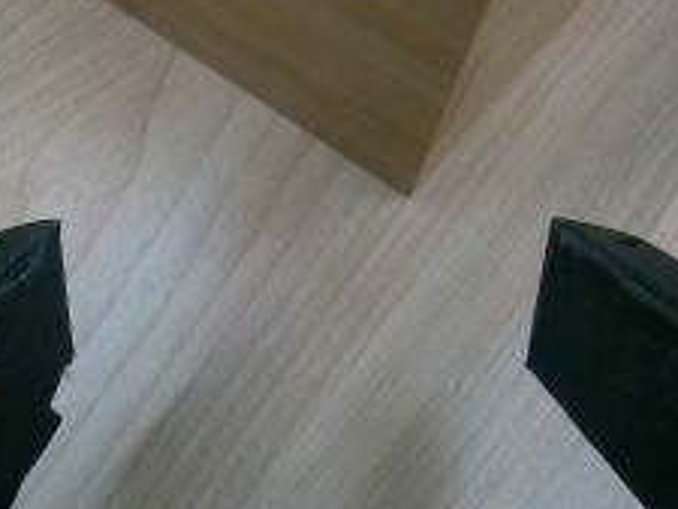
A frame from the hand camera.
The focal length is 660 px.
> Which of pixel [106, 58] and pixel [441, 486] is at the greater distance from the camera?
pixel [106, 58]
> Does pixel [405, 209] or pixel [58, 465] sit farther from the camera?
Pixel [405, 209] is the more distant one.
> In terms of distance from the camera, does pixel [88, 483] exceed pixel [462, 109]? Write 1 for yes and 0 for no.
0
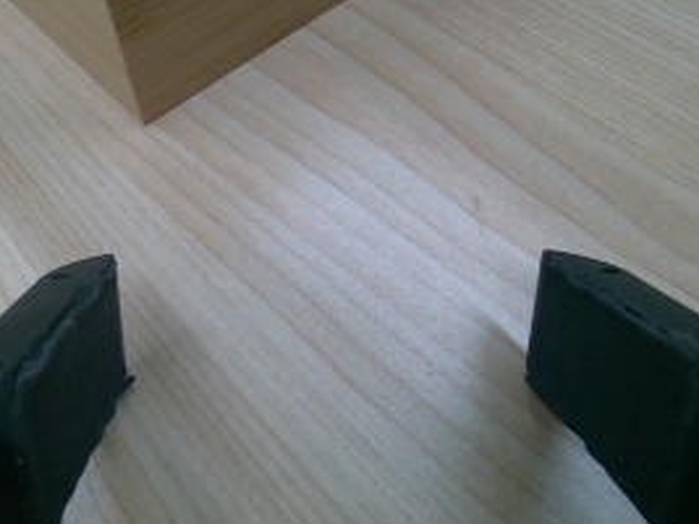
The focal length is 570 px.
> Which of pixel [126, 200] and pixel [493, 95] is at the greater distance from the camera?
pixel [493, 95]
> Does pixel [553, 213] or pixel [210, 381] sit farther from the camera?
Pixel [553, 213] is the more distant one.
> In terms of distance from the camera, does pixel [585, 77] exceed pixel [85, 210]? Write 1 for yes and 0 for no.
1
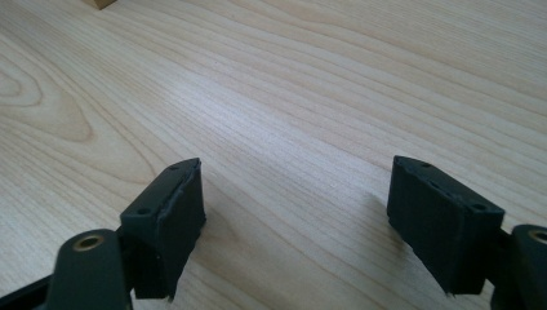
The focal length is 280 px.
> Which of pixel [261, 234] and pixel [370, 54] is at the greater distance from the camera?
pixel [370, 54]
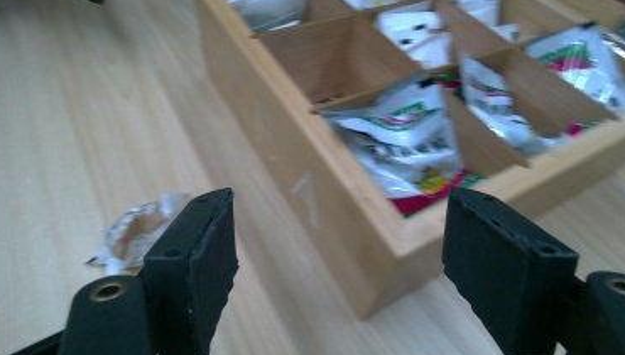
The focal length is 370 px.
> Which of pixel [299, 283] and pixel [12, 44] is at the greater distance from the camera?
pixel [12, 44]
